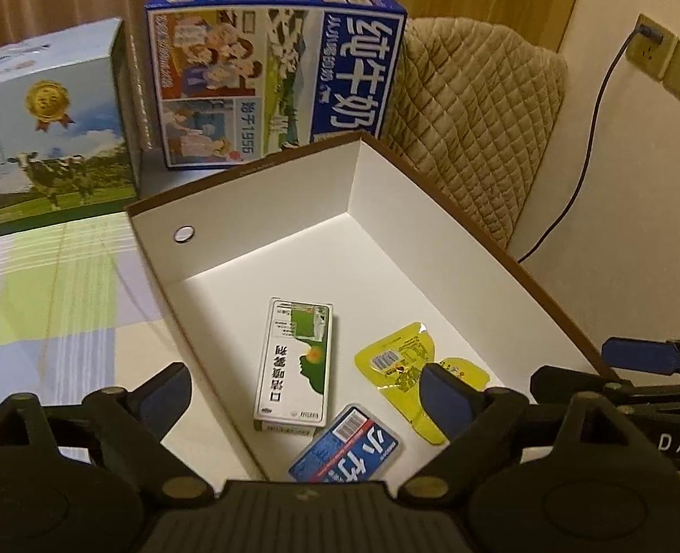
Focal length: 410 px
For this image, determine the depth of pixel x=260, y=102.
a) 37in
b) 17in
b) 17in
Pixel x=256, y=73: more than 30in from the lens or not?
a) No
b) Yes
a) No
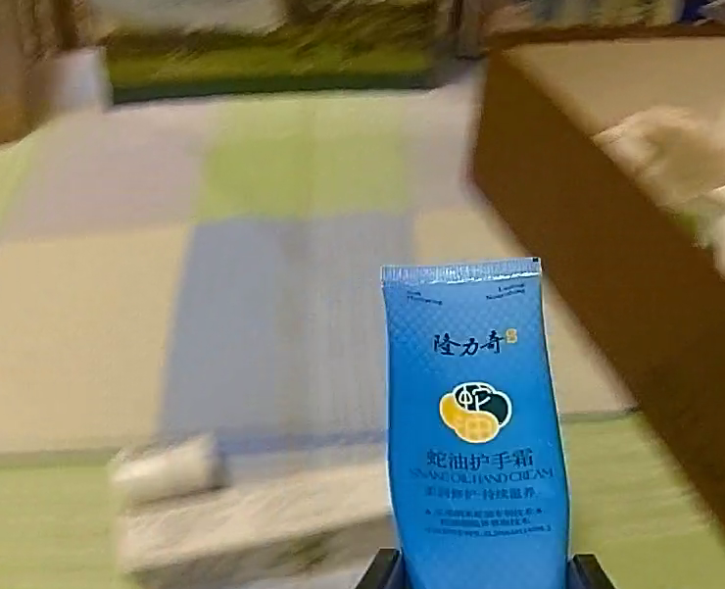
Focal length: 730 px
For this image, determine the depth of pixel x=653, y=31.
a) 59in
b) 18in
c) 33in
b) 18in
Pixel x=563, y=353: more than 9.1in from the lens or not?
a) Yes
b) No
a) Yes
